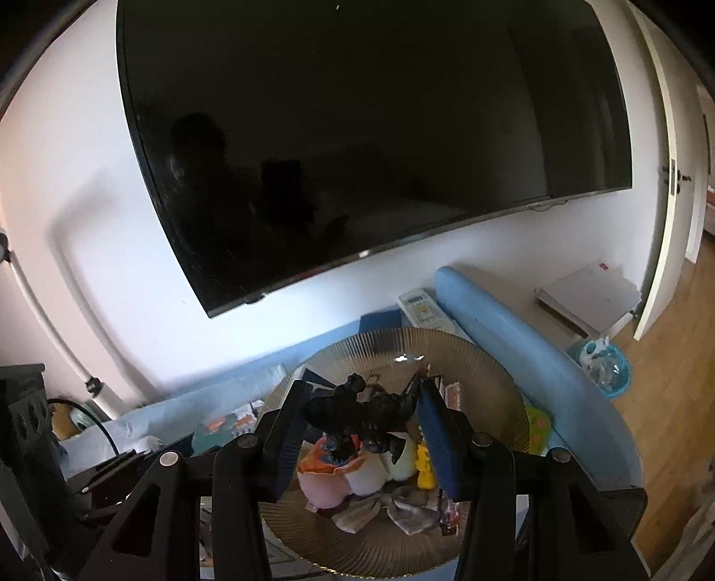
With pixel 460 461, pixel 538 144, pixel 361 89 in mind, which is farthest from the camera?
pixel 538 144

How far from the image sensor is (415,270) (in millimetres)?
489

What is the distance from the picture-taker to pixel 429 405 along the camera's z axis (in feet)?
0.315

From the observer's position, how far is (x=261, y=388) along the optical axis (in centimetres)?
40.5

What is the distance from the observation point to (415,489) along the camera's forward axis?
205 millimetres

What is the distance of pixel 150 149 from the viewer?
0.627 feet

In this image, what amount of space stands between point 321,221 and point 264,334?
24.8cm

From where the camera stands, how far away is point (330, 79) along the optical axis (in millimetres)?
217

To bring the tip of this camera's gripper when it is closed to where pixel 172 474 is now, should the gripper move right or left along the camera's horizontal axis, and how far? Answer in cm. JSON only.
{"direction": "left", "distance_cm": 5.4}

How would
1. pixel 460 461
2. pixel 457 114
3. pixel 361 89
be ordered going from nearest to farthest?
pixel 460 461 < pixel 361 89 < pixel 457 114

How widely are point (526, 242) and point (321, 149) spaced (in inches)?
20.20

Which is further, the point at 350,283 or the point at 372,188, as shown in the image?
the point at 350,283

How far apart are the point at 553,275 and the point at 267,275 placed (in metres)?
0.733

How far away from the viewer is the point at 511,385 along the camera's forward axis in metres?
0.238

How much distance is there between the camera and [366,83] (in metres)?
0.229

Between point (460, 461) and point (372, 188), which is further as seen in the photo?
point (372, 188)

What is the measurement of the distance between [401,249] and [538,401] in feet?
1.052

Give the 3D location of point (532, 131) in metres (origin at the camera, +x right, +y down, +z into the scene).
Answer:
(0.282, -0.290, 0.306)

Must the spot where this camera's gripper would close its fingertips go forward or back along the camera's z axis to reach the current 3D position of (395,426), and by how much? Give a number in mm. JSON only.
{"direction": "back", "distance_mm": 23}

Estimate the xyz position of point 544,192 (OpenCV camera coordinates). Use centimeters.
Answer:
(32.6, -20.7, 36.6)

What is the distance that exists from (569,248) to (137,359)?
1.082 m

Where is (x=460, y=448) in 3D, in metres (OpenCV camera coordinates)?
(0.031, 0.041, 0.071)

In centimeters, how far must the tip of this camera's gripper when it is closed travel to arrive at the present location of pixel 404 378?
20.9

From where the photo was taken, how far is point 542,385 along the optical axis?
0.822 feet

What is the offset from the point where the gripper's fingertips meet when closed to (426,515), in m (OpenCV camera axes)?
(0.054, 0.127, 0.041)

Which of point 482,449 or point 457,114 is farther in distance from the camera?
point 457,114

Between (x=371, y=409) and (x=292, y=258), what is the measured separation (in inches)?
9.28
